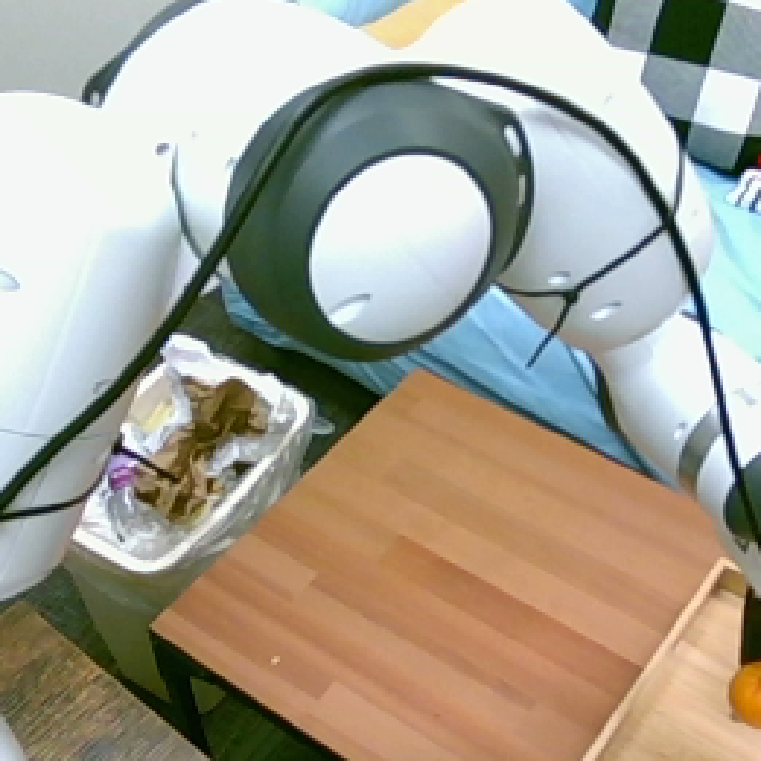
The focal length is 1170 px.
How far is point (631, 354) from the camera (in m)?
0.581
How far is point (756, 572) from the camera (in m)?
0.917
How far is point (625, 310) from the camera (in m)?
0.550
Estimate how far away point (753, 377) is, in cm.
75.5
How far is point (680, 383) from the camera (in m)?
0.766
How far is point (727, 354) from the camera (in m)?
0.779
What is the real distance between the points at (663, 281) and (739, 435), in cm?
21.2
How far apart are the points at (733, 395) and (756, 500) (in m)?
0.071
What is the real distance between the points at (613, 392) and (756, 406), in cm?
9.9
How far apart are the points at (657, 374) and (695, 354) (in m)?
0.028
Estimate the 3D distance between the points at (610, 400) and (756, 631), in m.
0.270
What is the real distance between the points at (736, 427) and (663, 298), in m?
0.203
